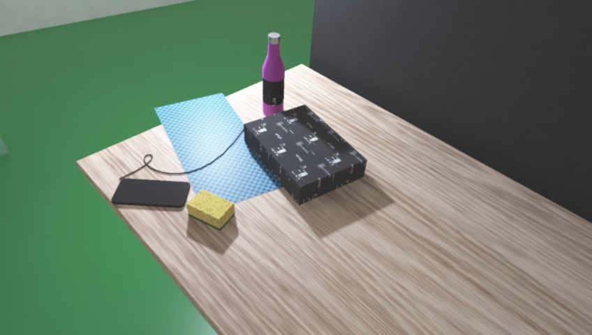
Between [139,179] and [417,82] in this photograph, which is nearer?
[139,179]

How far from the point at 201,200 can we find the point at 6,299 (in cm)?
121.1

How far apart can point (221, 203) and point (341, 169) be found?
0.277m

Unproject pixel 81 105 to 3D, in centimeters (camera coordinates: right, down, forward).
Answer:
(-128.9, -37.5, 255.9)

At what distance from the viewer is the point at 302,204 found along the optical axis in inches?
37.83

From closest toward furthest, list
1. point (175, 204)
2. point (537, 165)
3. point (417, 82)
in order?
point (175, 204)
point (537, 165)
point (417, 82)

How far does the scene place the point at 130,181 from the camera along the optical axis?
0.976 metres

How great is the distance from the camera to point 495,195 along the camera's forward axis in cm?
101.2

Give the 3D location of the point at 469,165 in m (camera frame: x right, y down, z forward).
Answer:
(0.443, -0.004, 1.088)

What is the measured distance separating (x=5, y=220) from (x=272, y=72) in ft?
5.002

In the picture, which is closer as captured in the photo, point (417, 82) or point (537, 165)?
point (537, 165)

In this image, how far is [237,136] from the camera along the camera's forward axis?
44.32 inches

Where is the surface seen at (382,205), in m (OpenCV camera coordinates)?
(0.196, 0.087, 0.969)

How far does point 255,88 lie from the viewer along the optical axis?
131.0cm

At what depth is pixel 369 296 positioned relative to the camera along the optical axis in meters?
0.795

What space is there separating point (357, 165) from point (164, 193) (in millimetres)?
444

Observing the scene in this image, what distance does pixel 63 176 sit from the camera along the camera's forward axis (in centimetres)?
210.2

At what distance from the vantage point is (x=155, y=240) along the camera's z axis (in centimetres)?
86.7

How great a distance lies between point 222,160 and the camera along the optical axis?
3.470 ft

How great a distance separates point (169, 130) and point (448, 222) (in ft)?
2.411

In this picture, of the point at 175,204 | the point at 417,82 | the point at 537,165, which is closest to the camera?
the point at 175,204

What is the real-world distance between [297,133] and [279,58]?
208mm
